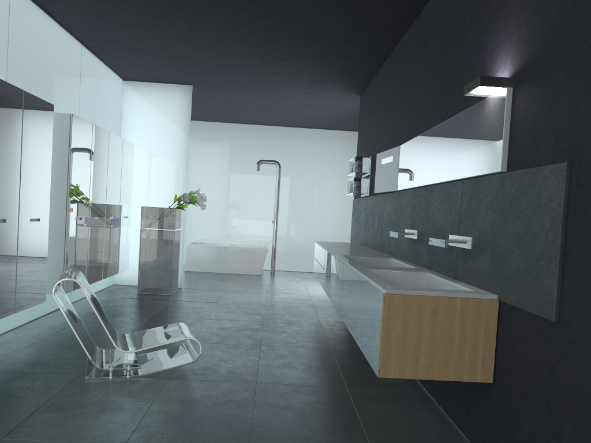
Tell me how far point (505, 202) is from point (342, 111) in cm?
822

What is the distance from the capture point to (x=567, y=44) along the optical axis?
2.63 metres

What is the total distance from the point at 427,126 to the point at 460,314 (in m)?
2.44

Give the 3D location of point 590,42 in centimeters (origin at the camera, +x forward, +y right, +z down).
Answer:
(243, 140, -90)

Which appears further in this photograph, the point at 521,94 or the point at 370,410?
the point at 370,410

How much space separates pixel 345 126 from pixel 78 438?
10634mm

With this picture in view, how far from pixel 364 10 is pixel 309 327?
13.1 ft

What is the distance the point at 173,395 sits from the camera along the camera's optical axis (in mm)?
4124

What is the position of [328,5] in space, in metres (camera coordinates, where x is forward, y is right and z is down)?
(5.52, 0.35, -2.45)

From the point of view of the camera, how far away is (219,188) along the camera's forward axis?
13.3 metres

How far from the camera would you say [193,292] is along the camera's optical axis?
9240 mm

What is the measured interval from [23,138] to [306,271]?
9.16m

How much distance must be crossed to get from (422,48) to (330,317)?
13.2 ft

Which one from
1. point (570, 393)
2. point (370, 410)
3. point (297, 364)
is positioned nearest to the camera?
point (570, 393)

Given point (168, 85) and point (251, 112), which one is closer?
point (168, 85)

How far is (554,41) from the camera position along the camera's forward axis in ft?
9.02

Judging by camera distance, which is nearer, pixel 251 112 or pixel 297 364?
pixel 297 364

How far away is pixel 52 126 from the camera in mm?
5690

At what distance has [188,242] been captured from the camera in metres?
13.3

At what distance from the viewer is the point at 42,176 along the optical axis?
18.2ft

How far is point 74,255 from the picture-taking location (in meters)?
6.55

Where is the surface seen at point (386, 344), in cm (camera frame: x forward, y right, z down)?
(320, 57, 70)

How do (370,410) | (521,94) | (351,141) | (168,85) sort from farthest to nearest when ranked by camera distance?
(351,141), (168,85), (370,410), (521,94)
